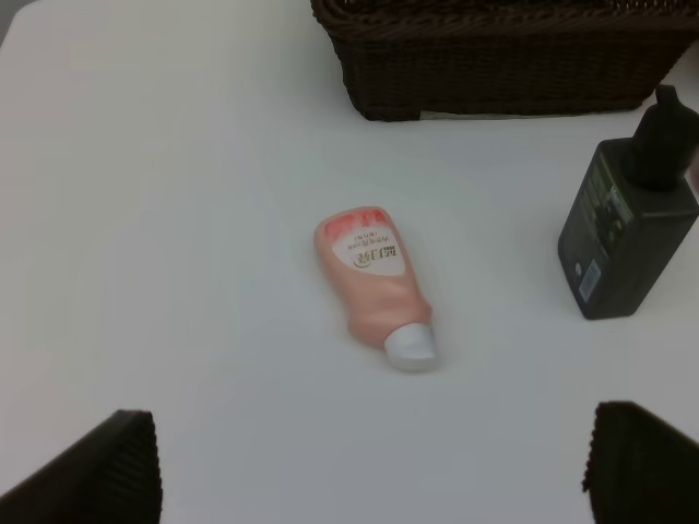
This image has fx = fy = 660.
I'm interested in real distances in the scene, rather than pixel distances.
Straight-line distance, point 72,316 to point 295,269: 0.141 metres.
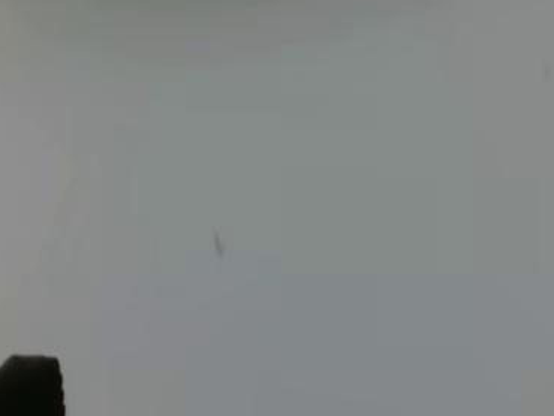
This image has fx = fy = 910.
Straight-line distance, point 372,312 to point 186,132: 0.131 metres.
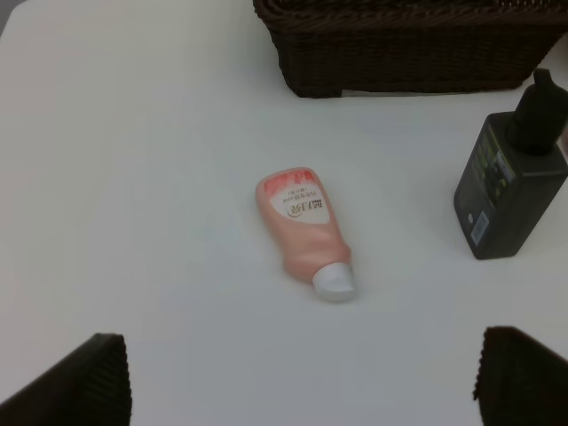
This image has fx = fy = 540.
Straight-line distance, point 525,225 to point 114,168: 0.332 metres.
